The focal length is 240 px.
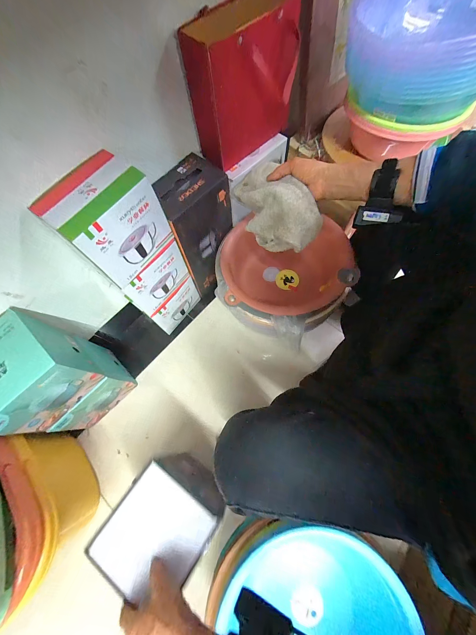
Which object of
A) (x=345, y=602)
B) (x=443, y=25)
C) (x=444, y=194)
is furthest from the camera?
(x=443, y=25)

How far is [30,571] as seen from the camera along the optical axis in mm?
415

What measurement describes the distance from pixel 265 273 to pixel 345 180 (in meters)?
0.367

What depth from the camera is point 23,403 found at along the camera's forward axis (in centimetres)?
44.0

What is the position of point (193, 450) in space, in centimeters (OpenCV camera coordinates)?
(-12.6, 37.3, 68.1)

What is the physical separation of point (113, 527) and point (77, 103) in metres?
0.692

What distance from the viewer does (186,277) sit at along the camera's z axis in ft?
2.259

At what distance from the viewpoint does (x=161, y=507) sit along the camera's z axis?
0.422m

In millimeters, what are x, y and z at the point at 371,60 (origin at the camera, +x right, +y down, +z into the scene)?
(287, -550, 521)

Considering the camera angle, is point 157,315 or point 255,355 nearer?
point 157,315

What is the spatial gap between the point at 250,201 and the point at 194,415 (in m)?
0.599

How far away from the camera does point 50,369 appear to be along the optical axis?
0.439 m

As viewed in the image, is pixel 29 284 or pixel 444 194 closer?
pixel 444 194

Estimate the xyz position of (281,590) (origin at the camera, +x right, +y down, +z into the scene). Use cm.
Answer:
(9.0, 56.2, 50.1)

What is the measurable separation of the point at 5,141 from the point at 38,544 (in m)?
0.690

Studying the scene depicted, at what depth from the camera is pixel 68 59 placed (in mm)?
353

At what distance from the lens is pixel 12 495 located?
1.443 feet

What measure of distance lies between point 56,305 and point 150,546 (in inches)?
20.63

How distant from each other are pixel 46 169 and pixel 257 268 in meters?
0.534

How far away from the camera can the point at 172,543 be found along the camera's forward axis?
398mm

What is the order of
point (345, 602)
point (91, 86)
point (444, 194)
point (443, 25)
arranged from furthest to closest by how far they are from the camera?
point (443, 25)
point (345, 602)
point (91, 86)
point (444, 194)

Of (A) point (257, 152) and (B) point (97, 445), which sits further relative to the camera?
(B) point (97, 445)

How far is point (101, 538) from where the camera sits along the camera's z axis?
0.399m
